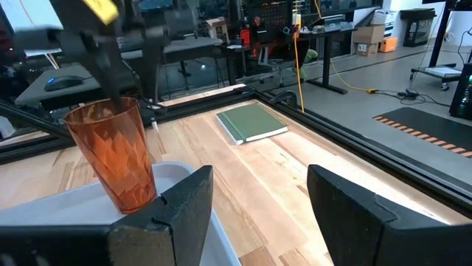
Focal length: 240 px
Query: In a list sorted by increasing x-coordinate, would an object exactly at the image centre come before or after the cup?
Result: after
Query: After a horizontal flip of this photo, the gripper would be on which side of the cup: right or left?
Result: left
